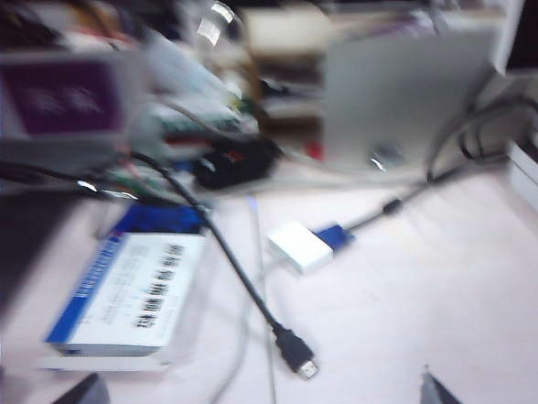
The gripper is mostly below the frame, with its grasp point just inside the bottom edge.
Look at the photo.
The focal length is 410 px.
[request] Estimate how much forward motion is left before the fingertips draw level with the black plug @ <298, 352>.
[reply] ~17.1 centimeters
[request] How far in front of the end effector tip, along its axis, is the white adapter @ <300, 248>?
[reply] ~29.1 centimeters
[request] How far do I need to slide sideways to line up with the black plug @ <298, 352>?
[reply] right 0.6 centimeters
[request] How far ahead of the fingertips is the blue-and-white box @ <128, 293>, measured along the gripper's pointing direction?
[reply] ~22.5 centimeters
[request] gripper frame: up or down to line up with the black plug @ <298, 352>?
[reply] down
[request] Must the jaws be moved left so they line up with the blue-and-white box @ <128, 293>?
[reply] yes
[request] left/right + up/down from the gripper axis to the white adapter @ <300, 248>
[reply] right 0.6 centimeters, down 15.0 centimeters
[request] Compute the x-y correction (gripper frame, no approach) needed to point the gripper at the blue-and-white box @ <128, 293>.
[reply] left 14.5 centimeters, down 15.5 centimeters
